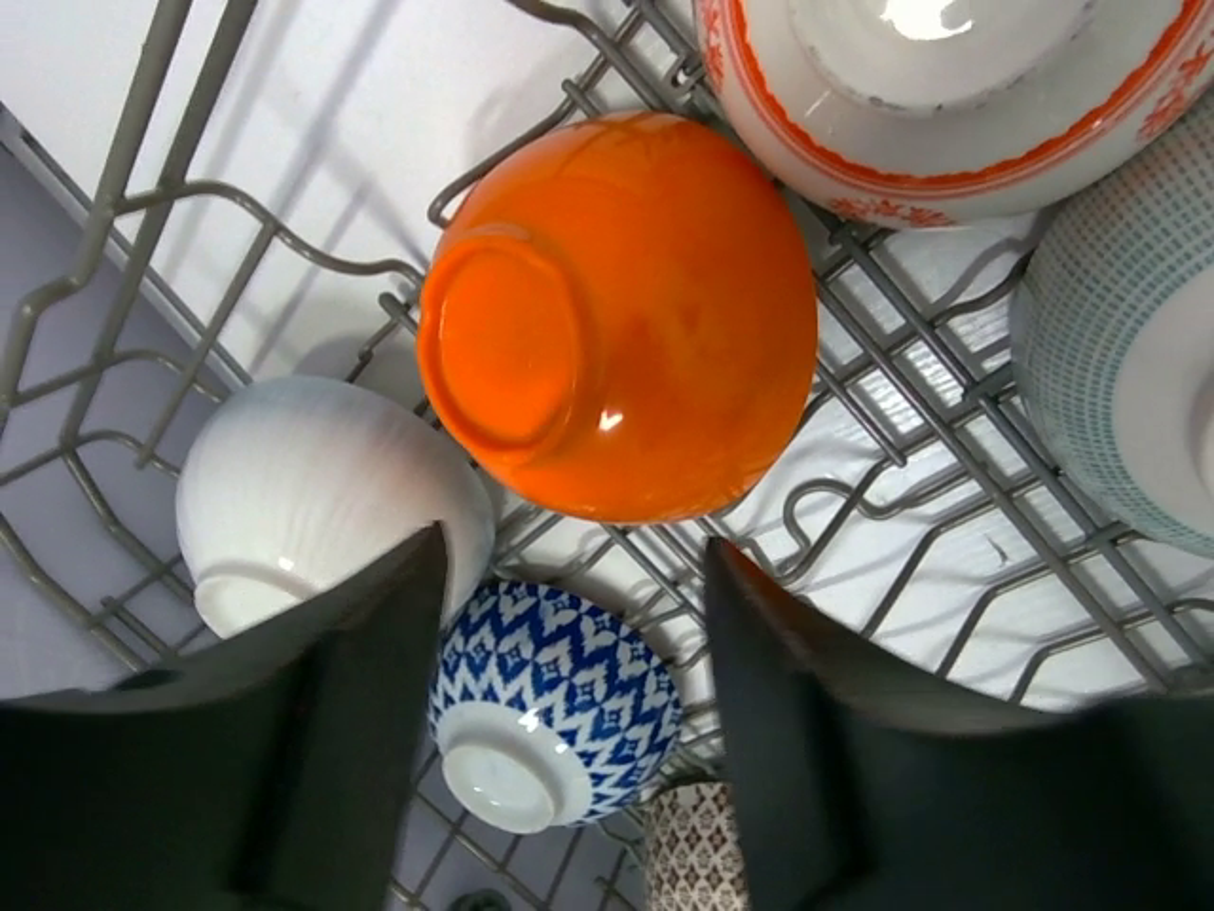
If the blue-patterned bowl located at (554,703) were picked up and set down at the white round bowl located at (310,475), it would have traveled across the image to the left.
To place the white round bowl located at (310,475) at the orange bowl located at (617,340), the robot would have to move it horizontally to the right in the image.
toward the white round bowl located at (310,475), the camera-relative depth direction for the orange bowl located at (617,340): farther
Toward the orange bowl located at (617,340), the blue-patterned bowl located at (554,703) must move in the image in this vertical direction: up.
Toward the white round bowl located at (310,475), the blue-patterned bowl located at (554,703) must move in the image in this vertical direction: up.
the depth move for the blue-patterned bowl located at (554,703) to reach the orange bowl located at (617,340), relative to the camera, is closer
